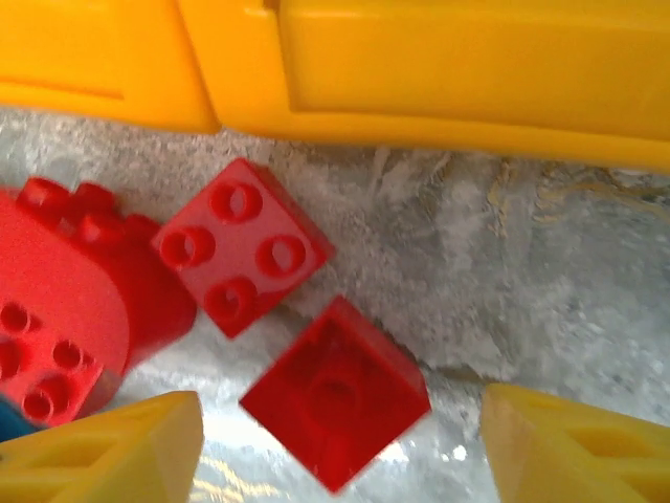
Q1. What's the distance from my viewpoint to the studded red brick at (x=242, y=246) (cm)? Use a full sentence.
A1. The studded red brick at (x=242, y=246) appears at a camera distance of 9.4 centimeters.

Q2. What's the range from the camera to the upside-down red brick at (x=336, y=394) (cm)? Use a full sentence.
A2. The upside-down red brick at (x=336, y=394) is at a depth of 9.2 centimeters.

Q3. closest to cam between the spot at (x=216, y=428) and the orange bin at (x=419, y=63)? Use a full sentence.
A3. Of the two, the spot at (x=216, y=428) and the orange bin at (x=419, y=63), the one nearest the camera is the orange bin at (x=419, y=63).

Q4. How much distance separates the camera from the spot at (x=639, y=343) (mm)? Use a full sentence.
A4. From where the picture was taken, the spot at (x=639, y=343) is about 105 millimeters away.

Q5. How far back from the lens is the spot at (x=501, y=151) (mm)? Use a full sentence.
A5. The distance between the lens and the spot at (x=501, y=151) is 77 millimeters.

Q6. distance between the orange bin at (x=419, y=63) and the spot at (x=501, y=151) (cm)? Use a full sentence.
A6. The orange bin at (x=419, y=63) and the spot at (x=501, y=151) are 2.4 centimeters apart.

